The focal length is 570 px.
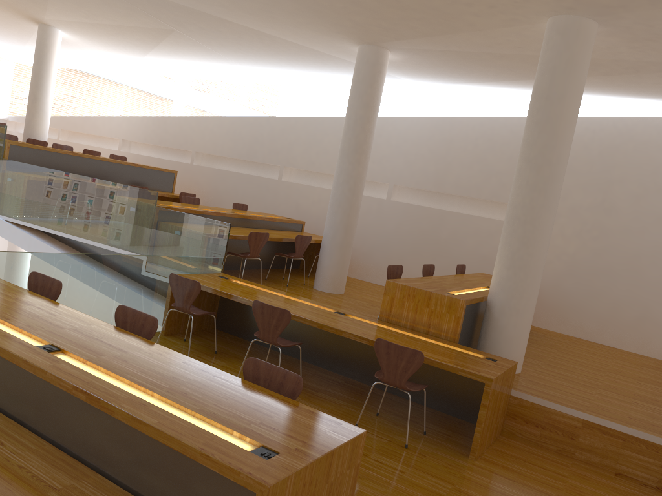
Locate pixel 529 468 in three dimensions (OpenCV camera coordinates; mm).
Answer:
(1414, 1571, 4079)

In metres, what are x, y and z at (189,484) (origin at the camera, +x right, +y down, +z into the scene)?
(-0.54, 0.91, 2.20)

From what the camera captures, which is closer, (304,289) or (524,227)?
(524,227)

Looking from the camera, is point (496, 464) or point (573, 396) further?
point (573, 396)

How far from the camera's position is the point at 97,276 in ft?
16.4

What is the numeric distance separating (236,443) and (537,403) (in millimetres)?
3041

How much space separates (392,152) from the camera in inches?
364

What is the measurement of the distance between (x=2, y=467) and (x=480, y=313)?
4128mm

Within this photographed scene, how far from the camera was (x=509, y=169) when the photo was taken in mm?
8298

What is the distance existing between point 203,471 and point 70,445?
0.79m

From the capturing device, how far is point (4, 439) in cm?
258

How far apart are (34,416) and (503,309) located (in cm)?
383

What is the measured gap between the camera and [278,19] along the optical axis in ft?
23.8

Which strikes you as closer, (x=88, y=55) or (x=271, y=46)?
(x=271, y=46)

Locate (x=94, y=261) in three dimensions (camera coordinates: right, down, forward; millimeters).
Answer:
(-2040, 114, 4950)

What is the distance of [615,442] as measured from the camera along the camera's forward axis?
427 cm

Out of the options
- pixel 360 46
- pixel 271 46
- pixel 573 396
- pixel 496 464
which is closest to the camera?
pixel 496 464

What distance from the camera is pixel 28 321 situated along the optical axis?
3.30 metres

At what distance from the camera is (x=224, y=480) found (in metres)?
2.12

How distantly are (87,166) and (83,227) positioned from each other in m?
2.25

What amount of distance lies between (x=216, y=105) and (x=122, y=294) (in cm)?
688

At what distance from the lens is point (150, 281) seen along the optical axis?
216 inches

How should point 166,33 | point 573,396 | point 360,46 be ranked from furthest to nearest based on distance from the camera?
1. point 166,33
2. point 360,46
3. point 573,396
